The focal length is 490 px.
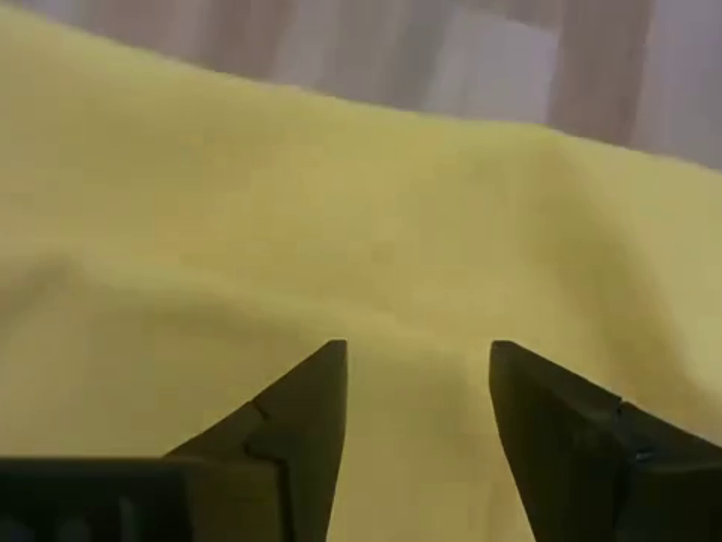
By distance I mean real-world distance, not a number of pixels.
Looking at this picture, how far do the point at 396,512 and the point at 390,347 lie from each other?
0.148 ft

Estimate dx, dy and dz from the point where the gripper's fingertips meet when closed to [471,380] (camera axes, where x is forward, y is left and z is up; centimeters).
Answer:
(3.2, -1.9, -1.3)

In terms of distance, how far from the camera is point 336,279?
0.484ft

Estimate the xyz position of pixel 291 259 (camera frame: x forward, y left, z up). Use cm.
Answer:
(14.8, 2.1, 0.3)

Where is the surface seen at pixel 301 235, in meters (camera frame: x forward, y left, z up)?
(0.151, 0.018, 0.011)

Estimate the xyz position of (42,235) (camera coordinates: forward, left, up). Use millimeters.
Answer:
(145, 94, 10)

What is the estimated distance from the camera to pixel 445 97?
0.18m

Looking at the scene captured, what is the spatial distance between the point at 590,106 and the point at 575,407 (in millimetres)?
151

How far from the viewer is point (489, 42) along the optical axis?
19.0cm

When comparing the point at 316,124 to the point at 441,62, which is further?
the point at 441,62

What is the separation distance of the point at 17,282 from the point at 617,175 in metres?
0.19

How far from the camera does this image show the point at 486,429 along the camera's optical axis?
0.14 metres

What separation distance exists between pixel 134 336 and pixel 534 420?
110 mm

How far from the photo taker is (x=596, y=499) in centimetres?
6.5

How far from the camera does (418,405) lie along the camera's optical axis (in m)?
0.14

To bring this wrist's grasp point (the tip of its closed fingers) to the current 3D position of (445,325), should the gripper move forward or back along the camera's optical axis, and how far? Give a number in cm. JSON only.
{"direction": "forward", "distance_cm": 3.7}

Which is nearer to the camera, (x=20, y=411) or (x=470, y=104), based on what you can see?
(x=20, y=411)

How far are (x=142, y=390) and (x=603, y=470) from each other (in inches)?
4.71

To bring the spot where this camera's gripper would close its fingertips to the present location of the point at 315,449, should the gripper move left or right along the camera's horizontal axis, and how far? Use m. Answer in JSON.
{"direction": "left", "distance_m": 0.020}

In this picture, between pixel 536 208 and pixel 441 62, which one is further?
pixel 441 62

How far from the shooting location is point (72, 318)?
140 mm

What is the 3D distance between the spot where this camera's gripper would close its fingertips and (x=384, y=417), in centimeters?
3.8

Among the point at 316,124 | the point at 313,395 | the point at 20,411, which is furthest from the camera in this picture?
the point at 316,124

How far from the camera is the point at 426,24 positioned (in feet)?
0.62

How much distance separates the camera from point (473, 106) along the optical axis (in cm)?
18.1

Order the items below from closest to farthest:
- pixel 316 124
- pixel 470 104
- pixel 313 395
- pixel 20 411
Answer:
1. pixel 313 395
2. pixel 20 411
3. pixel 316 124
4. pixel 470 104

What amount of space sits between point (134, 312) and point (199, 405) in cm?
3.2
